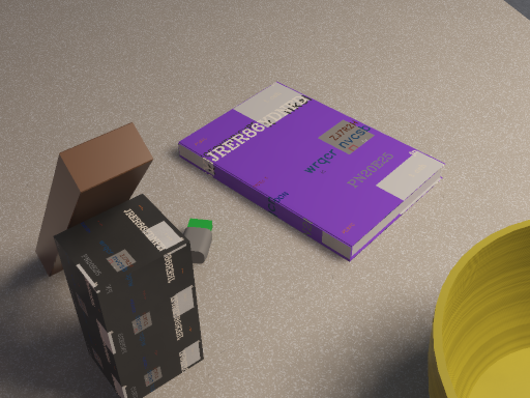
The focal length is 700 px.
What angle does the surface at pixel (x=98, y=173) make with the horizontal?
36 deg
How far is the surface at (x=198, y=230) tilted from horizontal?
6 deg
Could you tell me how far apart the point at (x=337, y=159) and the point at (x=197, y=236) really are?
0.155m
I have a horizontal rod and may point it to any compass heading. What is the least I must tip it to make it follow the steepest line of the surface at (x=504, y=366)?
0 deg
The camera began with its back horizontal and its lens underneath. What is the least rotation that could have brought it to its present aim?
48 deg
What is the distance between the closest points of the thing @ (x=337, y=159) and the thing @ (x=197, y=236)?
0.050m
